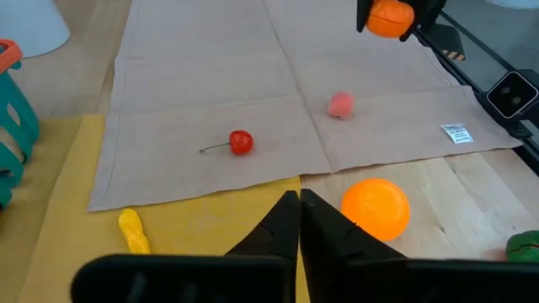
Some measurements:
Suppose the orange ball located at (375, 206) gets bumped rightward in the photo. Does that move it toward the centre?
No
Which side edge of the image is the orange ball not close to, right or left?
Left
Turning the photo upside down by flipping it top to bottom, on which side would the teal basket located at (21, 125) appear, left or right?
Left
